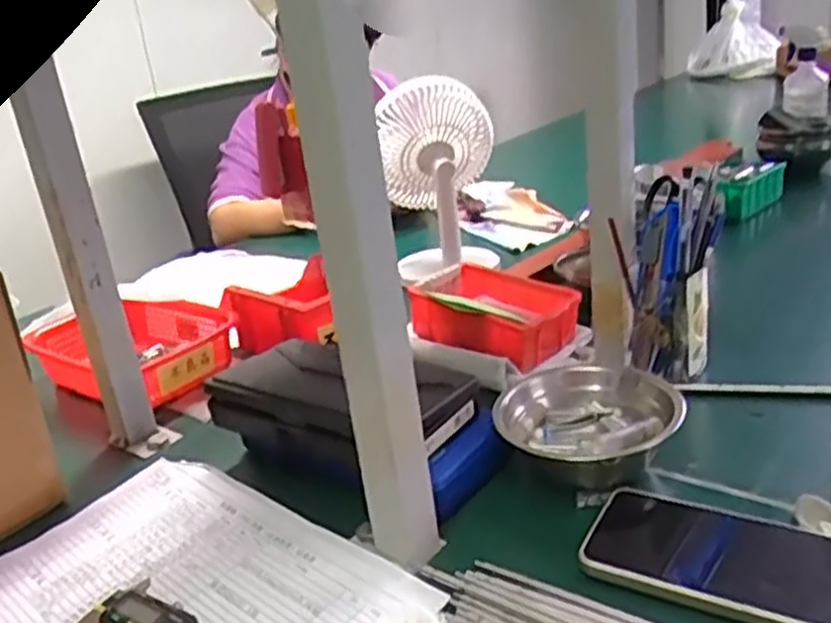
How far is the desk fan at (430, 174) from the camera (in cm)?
99.7
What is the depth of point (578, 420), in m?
0.551
